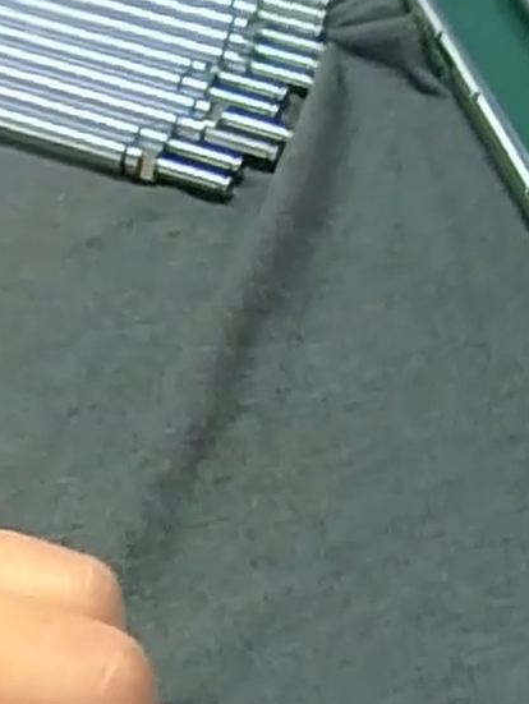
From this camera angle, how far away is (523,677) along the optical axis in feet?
0.545

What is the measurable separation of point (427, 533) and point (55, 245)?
0.371 feet

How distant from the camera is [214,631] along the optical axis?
6.78 inches

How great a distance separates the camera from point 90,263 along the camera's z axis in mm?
238

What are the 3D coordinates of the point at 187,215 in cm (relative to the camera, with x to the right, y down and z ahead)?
(-1.8, -3.3, 24.8)

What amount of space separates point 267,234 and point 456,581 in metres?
0.092

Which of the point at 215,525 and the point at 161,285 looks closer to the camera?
the point at 215,525

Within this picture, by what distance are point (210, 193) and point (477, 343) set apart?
0.078 metres

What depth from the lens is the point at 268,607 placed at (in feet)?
0.577

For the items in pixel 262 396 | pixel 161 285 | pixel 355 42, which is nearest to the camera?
pixel 262 396

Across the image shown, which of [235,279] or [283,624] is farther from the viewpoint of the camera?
[235,279]

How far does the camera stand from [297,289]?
0.226 metres

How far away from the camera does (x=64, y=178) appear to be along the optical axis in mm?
257

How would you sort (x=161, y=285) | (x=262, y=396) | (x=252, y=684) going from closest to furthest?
1. (x=252, y=684)
2. (x=262, y=396)
3. (x=161, y=285)

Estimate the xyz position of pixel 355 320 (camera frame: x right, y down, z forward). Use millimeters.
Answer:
(20, -7, 223)

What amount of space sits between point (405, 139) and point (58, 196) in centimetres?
9.2

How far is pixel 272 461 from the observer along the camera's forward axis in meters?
0.198

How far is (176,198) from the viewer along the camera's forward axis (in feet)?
0.825

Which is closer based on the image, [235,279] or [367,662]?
[367,662]

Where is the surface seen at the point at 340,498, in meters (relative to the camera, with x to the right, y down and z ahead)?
(0.015, 0.029, 0.191)

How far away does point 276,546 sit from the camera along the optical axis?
0.606 feet

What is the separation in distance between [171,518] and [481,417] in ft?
0.221

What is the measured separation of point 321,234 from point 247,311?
0.036m
